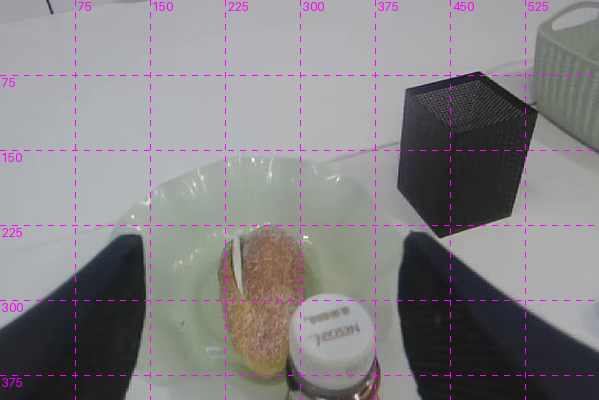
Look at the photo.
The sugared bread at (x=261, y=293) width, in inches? Approximately 2 inches
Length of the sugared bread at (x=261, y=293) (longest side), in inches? Approximately 4 inches
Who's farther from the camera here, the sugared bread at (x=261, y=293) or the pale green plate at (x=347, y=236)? The pale green plate
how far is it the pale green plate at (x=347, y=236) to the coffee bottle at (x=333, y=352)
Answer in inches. Approximately 9 inches
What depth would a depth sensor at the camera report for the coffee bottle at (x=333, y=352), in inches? Approximately 7 inches
